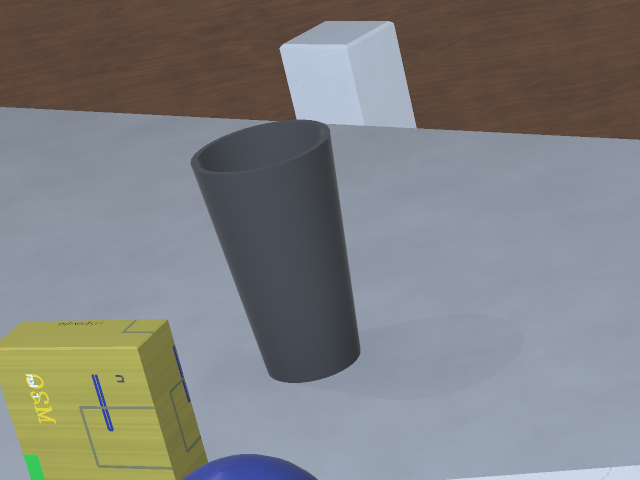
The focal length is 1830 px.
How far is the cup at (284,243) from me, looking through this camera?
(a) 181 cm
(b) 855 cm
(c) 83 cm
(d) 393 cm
(c) 83 cm
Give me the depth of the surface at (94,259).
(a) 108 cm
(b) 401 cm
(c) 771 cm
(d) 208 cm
(a) 108 cm
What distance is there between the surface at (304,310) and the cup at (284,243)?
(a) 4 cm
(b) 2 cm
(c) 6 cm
(a) 4 cm
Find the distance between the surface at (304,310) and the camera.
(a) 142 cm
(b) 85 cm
(b) 85 cm
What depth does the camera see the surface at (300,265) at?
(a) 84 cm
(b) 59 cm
(a) 84 cm
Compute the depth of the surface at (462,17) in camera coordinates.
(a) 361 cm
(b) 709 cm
(a) 361 cm
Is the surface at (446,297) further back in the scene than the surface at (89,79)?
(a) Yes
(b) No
(b) No
